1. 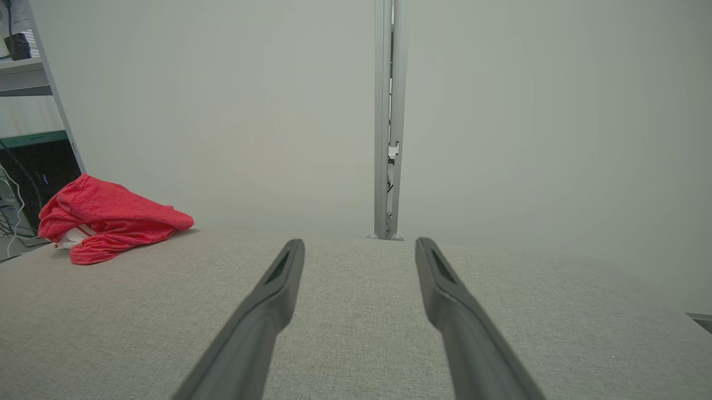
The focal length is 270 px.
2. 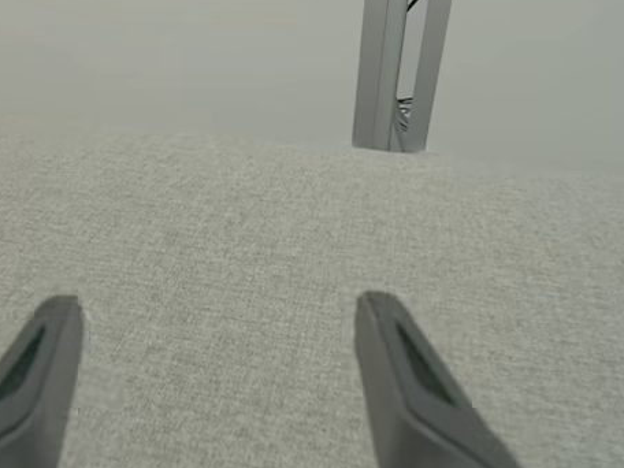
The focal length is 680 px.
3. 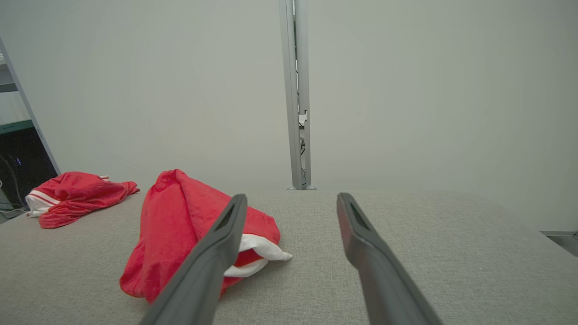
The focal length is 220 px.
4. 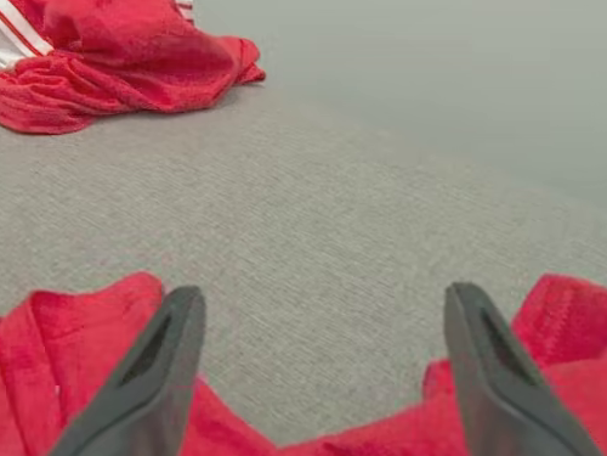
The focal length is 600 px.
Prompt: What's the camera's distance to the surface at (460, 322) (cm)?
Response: 9.8

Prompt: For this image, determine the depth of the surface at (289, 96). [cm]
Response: 45.8

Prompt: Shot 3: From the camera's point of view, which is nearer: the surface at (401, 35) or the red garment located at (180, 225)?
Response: red garment located at (180, 225)

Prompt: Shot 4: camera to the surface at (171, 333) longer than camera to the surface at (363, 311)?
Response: No

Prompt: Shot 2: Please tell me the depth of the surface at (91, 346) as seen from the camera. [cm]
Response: 17.8

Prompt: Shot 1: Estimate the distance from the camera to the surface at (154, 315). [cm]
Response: 30.1

